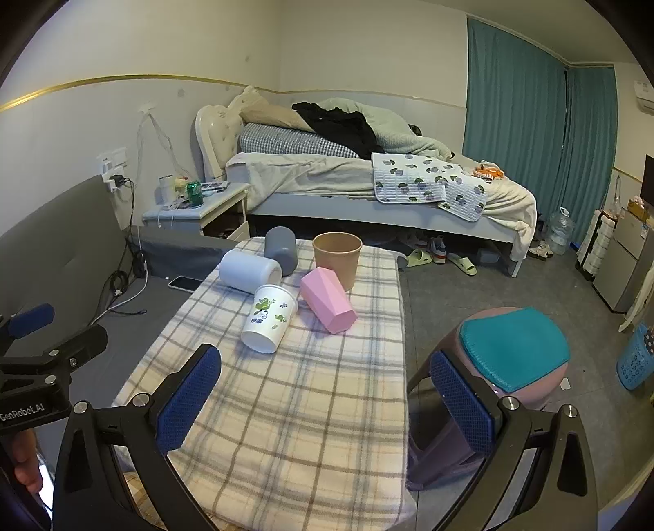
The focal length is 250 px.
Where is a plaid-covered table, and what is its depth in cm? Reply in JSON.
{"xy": [311, 409], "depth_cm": 27.4}
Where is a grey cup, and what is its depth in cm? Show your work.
Location: (280, 249)
Endpoints: (263, 252), (297, 250)
Size in the image = sqrt((297 - 263)^2 + (252 - 250)^2) = 34 px
Real size: about 6.6 cm
Distance from the camera = focal length * real size / size in the image = 250 * 6.6 / 34 = 48.5 cm
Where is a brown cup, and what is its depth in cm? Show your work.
Location: (337, 258)
Endpoints: (314, 254), (357, 264)
Size in the image = sqrt((357 - 314)^2 + (264 - 254)^2) = 44 px
Real size: about 7.8 cm
Distance from the camera = focal length * real size / size in the image = 250 * 7.8 / 44 = 44.3 cm
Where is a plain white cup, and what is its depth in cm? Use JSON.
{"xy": [250, 271], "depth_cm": 41.9}
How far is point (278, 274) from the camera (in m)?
0.448
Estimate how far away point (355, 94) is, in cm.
217.0
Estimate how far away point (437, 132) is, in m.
2.246
